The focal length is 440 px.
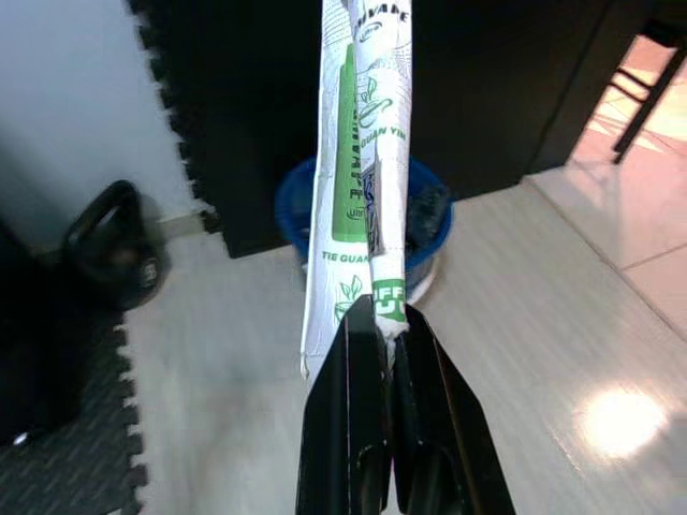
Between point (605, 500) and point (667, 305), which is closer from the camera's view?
point (605, 500)

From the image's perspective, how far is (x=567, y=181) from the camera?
3.836 ft

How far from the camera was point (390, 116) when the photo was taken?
0.10 m

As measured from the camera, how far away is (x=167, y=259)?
982 mm

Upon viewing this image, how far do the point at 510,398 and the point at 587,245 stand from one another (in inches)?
18.02

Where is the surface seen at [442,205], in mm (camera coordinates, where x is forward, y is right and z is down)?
(702, 156, -79)

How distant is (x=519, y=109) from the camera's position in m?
0.94

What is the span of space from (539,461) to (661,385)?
1.002 feet

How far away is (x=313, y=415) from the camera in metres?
0.07

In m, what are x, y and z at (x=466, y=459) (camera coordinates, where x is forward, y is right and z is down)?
(0.066, 0.018, 0.031)

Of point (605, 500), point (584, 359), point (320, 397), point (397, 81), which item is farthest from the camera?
point (584, 359)

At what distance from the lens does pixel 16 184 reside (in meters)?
0.81

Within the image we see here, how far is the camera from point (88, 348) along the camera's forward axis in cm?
84.1

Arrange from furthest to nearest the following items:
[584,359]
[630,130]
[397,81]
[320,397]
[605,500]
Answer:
1. [630,130]
2. [584,359]
3. [605,500]
4. [397,81]
5. [320,397]

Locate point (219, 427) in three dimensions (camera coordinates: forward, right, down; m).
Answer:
(0.779, -0.226, 0.309)

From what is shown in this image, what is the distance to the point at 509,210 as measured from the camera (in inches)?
43.34

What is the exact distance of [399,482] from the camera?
0.07 meters

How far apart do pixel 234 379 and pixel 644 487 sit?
0.73 m

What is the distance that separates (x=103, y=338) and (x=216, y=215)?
0.33 meters

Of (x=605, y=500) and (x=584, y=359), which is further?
(x=584, y=359)

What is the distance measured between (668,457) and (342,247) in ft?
2.97

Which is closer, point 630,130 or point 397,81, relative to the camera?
point 397,81

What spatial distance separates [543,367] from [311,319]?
837 millimetres
